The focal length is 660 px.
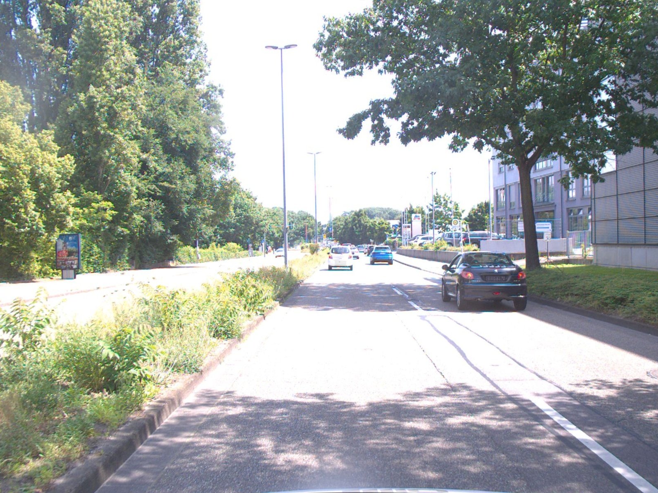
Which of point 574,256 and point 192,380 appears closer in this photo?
point 192,380

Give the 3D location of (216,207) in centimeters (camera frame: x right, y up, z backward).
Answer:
(-992, 332, -5942)

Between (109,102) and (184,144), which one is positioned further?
(184,144)

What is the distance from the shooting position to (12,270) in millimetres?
34854

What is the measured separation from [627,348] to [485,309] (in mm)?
5959

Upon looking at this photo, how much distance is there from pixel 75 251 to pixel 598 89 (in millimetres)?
28347

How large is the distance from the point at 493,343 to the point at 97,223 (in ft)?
117

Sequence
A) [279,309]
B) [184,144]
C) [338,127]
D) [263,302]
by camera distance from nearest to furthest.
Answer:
[263,302], [279,309], [338,127], [184,144]

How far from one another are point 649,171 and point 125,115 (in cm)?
3088

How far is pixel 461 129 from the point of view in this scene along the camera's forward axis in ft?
64.8

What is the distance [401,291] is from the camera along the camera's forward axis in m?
22.6

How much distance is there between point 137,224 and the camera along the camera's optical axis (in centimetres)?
4810

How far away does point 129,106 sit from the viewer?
44.7m

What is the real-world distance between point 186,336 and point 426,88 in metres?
12.1

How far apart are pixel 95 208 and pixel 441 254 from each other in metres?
28.7

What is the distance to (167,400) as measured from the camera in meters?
6.12

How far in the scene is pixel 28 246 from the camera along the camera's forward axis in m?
34.9

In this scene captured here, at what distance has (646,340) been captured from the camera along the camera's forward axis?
413 inches

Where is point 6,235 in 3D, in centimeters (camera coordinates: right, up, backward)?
(-1539, 52, -3251)

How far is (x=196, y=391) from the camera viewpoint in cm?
694

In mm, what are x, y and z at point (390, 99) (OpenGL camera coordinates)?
(2079, 4716, -22259)

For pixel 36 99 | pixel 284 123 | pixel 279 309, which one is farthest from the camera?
pixel 36 99

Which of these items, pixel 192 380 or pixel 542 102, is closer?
pixel 192 380
